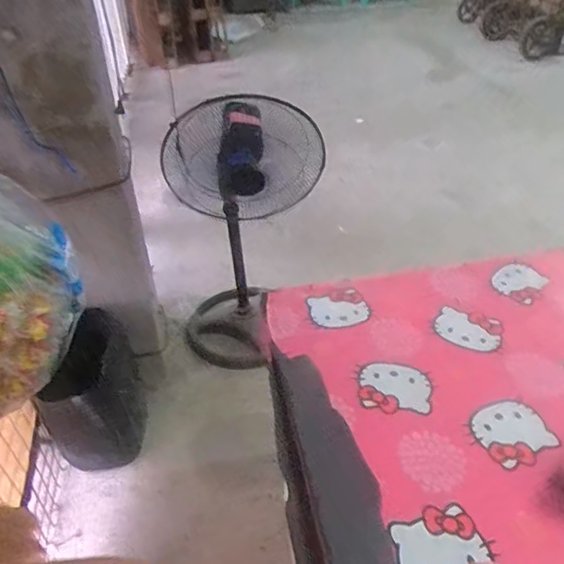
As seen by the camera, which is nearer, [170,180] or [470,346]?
[470,346]

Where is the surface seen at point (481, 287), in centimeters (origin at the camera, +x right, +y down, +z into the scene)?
(27.9, 0.8, 74.2)

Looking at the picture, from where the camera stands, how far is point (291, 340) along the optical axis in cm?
66.2

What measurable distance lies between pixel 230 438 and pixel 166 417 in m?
0.226

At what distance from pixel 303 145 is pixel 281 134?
7.7 cm

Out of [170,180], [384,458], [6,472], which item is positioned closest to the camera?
[384,458]

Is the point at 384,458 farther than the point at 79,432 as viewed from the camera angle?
No

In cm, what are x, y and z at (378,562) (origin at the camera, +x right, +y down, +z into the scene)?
(8.2, 23.9, 45.2)

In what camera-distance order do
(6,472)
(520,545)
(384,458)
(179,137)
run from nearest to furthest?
(520,545), (384,458), (6,472), (179,137)

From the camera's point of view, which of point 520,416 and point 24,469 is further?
point 24,469

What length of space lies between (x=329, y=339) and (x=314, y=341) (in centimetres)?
1.9

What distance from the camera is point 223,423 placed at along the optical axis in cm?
169.0

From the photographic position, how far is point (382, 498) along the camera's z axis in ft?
1.620

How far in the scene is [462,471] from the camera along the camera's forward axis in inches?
20.45

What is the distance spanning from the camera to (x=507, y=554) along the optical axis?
45.6 centimetres

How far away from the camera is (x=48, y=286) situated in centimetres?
83.3

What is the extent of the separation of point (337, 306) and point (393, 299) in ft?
0.278

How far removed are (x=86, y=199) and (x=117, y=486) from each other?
833 mm

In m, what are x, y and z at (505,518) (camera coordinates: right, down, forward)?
(0.202, 0.214, 0.480)

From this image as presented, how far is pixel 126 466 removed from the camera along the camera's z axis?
1.579 meters

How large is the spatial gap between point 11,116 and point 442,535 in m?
1.197

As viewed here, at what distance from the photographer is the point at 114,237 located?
1.573 m

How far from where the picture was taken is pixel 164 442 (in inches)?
64.73
